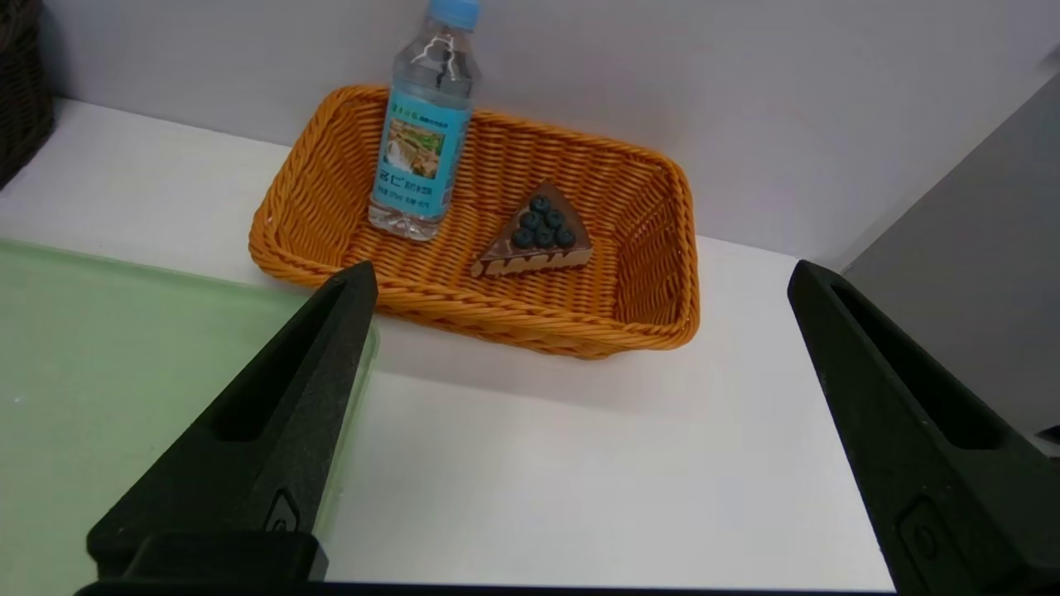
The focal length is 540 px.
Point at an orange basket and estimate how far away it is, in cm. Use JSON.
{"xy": [513, 315], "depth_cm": 33.2}
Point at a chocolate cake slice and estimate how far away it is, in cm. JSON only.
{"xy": [537, 237], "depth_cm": 40.8}
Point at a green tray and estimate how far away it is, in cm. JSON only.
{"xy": [124, 372], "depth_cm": 35.0}
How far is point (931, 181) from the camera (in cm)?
47.1
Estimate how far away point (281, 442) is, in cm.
7.2
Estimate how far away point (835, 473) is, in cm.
41.0
